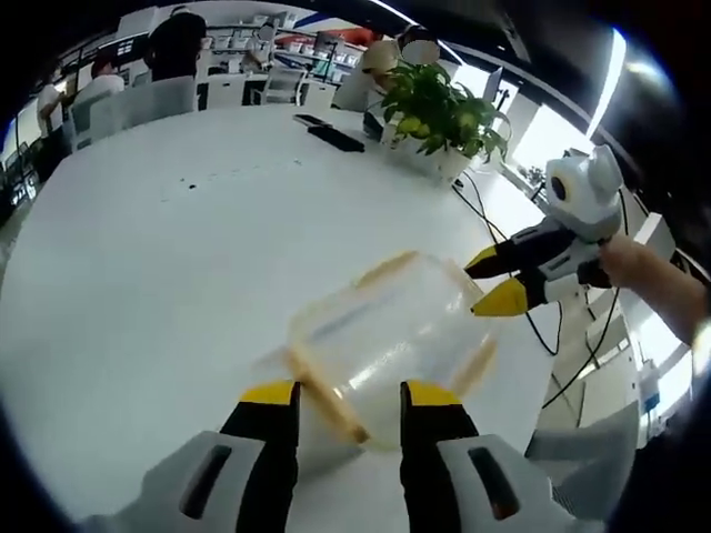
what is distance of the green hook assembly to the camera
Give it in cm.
I can't see the green hook assembly here.
